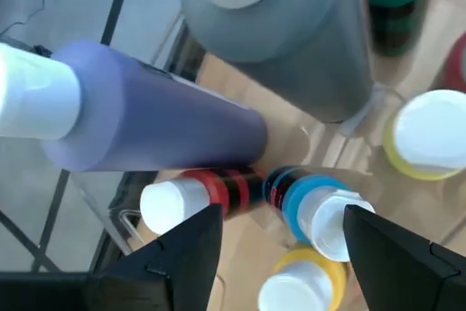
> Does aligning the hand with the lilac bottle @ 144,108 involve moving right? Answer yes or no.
no
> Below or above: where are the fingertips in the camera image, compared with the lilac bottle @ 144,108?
below
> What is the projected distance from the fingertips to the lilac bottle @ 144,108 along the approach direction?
0.012 m
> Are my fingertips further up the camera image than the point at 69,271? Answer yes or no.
yes
